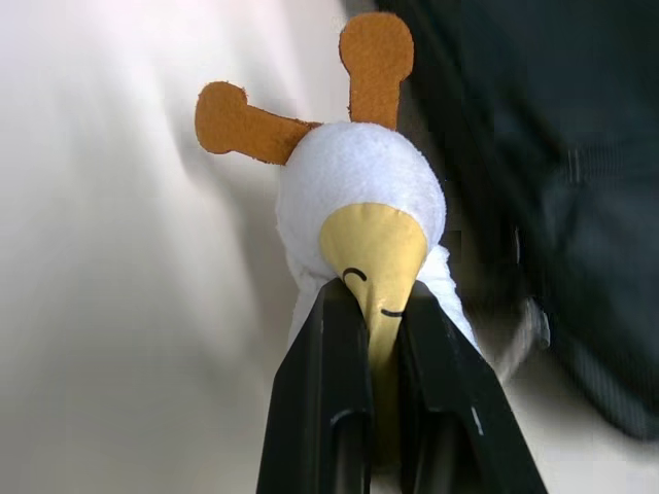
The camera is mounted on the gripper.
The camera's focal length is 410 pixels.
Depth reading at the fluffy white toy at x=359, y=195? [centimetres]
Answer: Measured from the camera, the fluffy white toy at x=359, y=195 is 8.6 cm away.
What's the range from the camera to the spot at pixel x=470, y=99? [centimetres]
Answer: The distance from the camera to the spot at pixel x=470, y=99 is 14.6 cm.
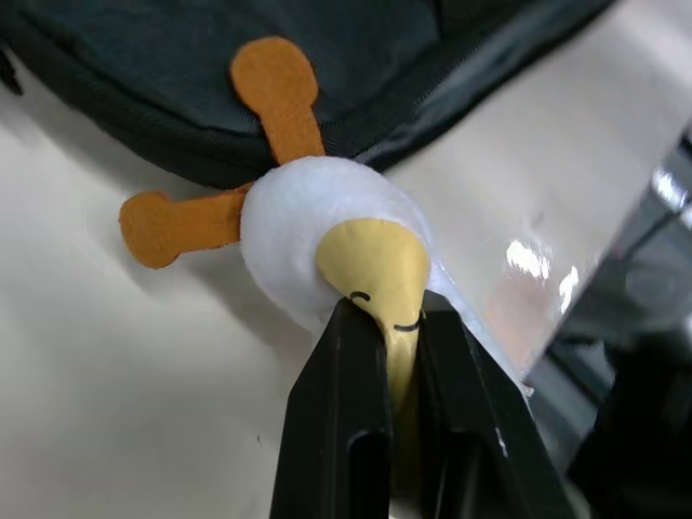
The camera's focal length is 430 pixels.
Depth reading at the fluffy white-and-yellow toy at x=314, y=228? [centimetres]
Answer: Measured from the camera, the fluffy white-and-yellow toy at x=314, y=228 is 8.7 cm away.
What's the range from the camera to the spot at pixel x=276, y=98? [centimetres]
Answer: The distance from the camera to the spot at pixel x=276, y=98 is 11.4 cm.
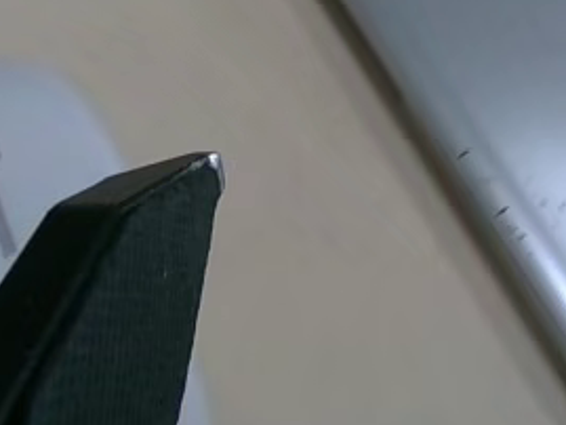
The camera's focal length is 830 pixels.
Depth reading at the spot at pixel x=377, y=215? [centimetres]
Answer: Measured from the camera, the spot at pixel x=377, y=215 is 20.4 cm away.
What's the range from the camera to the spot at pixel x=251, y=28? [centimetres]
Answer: The distance from the camera to the spot at pixel x=251, y=28 is 22.5 cm.
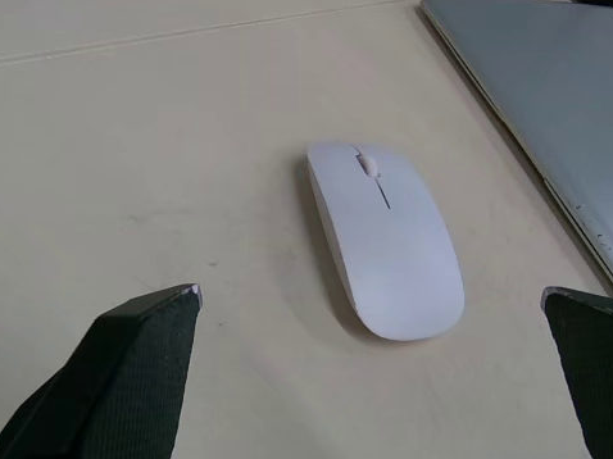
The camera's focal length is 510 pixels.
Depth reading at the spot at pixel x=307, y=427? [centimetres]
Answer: Measured from the camera, the spot at pixel x=307, y=427 is 16.0 cm away.
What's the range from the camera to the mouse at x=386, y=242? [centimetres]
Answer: The distance from the camera to the mouse at x=386, y=242 is 21.6 cm.
